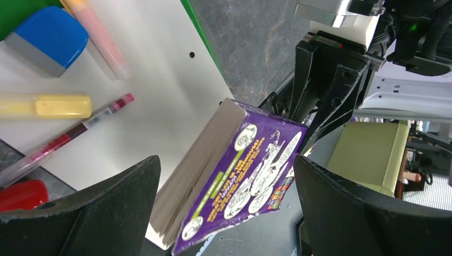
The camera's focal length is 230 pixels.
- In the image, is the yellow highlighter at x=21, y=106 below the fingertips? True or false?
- False.
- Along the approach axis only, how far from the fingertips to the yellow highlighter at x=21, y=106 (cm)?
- Close to 6.0 centimeters.
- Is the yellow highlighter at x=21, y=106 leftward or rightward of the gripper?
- Easy: left.
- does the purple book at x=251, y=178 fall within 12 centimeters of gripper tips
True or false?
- true
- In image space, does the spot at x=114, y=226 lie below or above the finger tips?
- In the photo, the spot at x=114, y=226 is below the finger tips.
